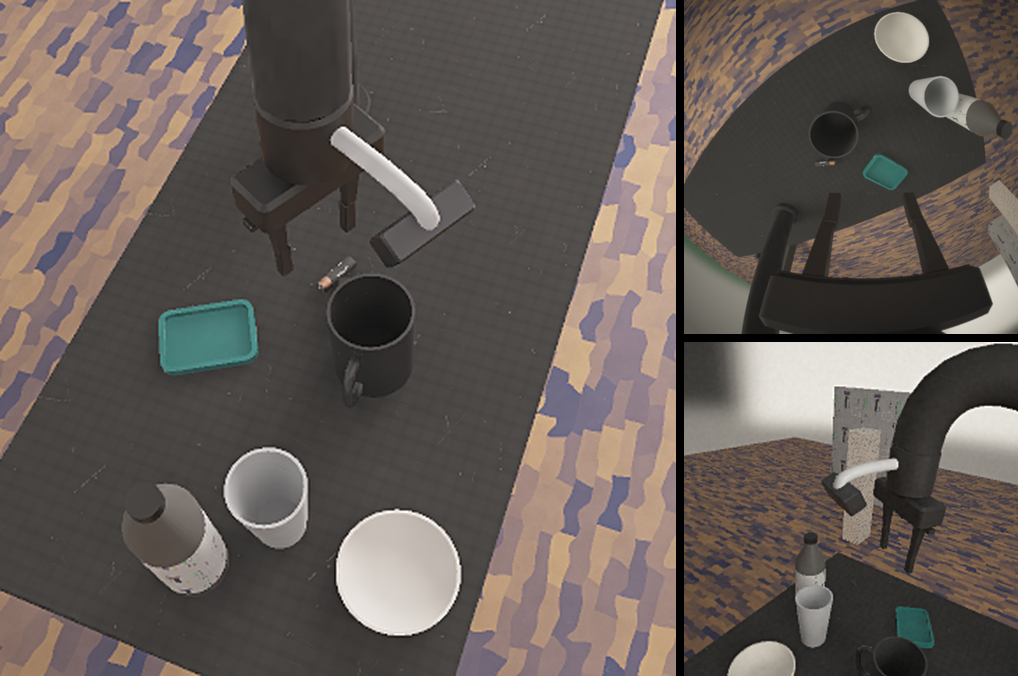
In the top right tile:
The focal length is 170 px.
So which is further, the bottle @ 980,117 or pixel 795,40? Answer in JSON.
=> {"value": "pixel 795,40"}
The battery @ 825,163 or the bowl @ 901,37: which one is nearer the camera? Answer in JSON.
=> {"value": "bowl"}
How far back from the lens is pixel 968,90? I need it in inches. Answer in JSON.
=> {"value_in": 12.8}
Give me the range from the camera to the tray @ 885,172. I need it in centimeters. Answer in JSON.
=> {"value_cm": 44.5}
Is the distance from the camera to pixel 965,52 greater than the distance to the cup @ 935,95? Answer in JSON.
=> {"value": true}
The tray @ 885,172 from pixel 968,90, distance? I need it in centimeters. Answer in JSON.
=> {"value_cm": 31.8}
